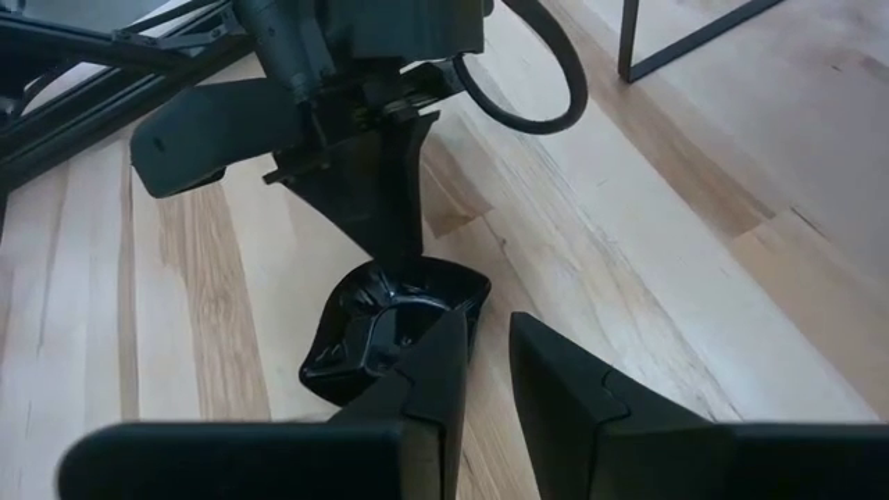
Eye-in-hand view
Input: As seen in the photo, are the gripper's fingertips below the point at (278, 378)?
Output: no
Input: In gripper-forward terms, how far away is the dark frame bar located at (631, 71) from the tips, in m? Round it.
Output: around 0.22 m
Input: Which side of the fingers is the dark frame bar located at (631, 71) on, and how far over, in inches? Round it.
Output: right: 4 in
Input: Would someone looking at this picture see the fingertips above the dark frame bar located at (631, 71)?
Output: no
